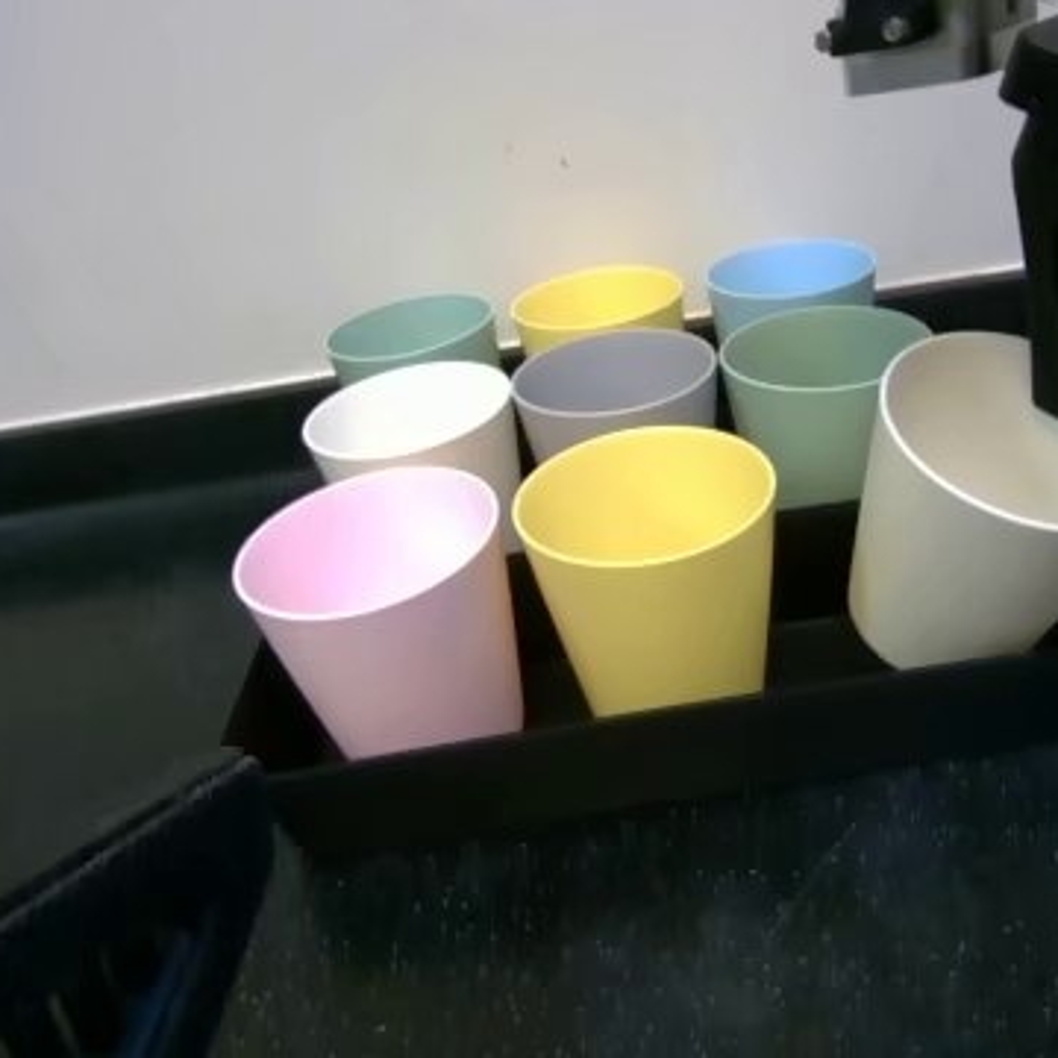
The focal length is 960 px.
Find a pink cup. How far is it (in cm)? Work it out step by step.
Location: (368, 568)
Endpoints: (355, 478), (400, 747)
Size in pixels = sqrt((400 - 355)^2 + (747 - 478)^2) = 273 px
Actual size: about 8.3 cm
Depth = focal length * actual size / size in pixels = 960 * 8.3 / 273 = 29.2 cm
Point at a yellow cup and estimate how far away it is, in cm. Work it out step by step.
Location: (648, 504)
Endpoints: (634, 429), (676, 702)
Size in pixels = sqrt((676 - 634)^2 + (702 - 429)^2) = 276 px
Actual size: about 8.5 cm
Depth = focal length * actual size / size in pixels = 960 * 8.5 / 276 = 29.6 cm
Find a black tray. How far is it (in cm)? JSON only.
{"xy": [844, 718], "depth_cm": 27.3}
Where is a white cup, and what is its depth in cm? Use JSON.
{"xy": [988, 527], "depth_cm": 23.4}
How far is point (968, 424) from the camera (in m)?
0.282
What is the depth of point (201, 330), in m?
0.492
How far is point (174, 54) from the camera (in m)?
0.426
